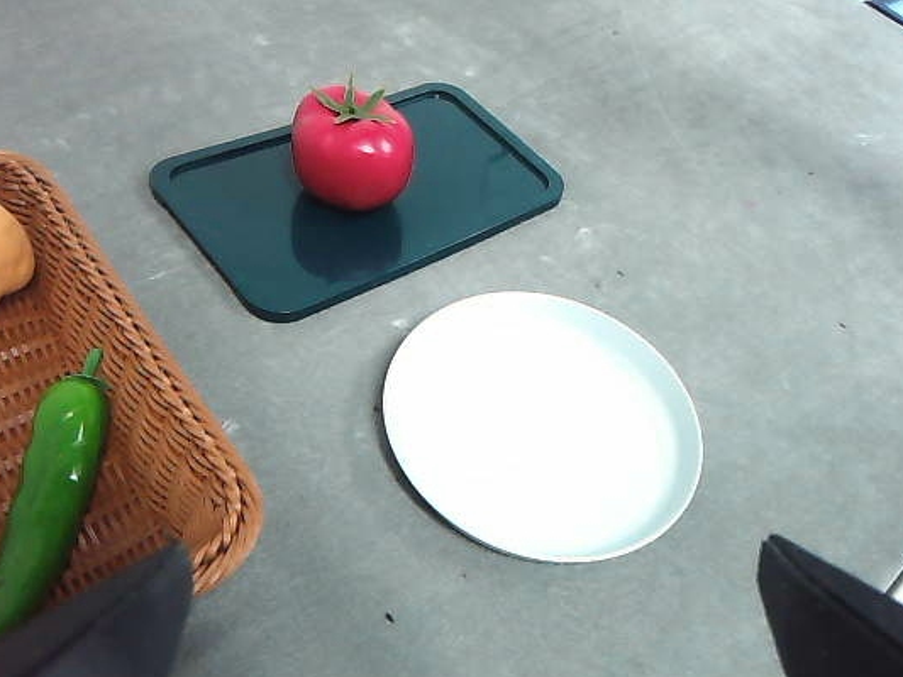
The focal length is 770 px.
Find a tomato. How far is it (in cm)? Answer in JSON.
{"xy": [354, 148], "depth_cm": 49.4}
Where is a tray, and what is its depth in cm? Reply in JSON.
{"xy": [466, 183], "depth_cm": 58.5}
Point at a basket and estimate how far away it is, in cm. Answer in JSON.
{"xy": [144, 427], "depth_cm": 36.6}
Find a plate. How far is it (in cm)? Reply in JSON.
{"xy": [541, 423], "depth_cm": 45.5}
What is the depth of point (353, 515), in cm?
40.1
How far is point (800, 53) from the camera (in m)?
0.831
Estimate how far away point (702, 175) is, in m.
0.655
